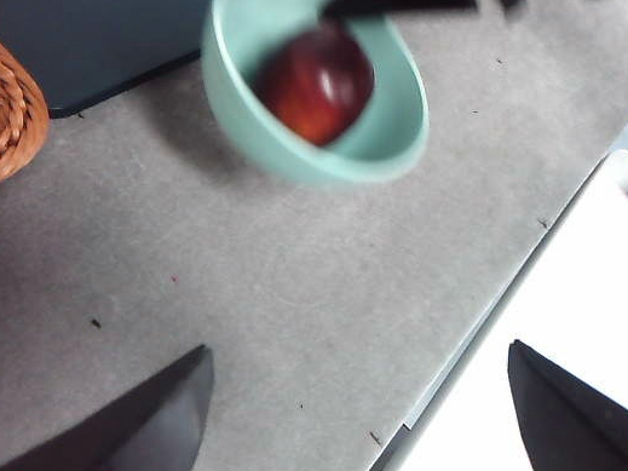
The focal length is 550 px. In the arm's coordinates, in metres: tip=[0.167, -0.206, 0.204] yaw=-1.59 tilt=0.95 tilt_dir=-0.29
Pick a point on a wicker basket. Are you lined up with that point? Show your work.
Wicker basket: at (7, 119)
Going straight down, the gripper lands at: (232, 467)
Error right in the image ≈ -0.123 m
Error up in the image ≈ 0.125 m
Image right, in the arm's axes = (cos(yaw), sin(yaw)) = (cos(-1.59), sin(-1.59)) = (-0.019, -1.000)
Image up, in the arm's axes = (-sin(yaw), cos(yaw)) = (1.000, -0.019)
Move = error right * image right + error up * image up = -0.123 * (-0.019, -1.000) + 0.125 * (1.000, -0.019) = (0.127, 0.121) m
Target = tip + move = (0.167, -0.206) + (0.127, 0.121) = (0.294, -0.085) m
Length of the move = sqrt(0.127^2 + 0.121^2) = 0.175 m
Lined up (within 0.02 m)? 0.175 >= 0.02, so no
